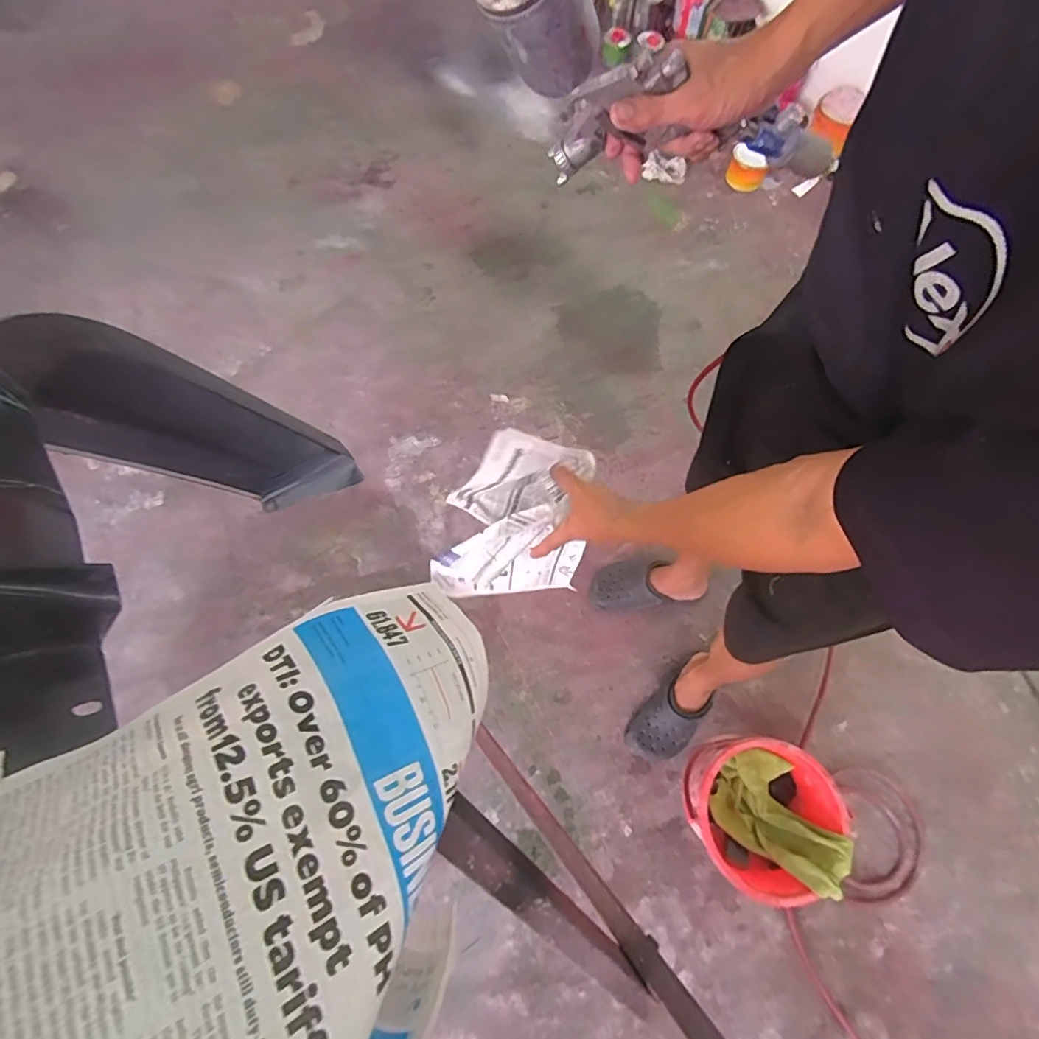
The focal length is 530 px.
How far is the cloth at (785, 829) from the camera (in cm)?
92.6
